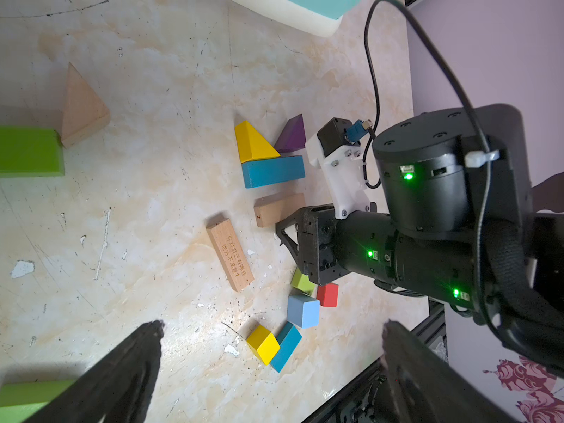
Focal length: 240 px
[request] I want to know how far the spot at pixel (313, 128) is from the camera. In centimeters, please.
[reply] Around 36 cm.
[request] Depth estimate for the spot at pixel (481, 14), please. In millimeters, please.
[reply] It's roughly 509 mm from the lens.
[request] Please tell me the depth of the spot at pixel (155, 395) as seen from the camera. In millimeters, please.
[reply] Looks like 224 mm.
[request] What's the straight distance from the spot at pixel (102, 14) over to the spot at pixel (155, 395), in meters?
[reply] 0.33 m
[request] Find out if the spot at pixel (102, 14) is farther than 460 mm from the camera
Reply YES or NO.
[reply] NO.
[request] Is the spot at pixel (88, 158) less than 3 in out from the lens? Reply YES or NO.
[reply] NO.
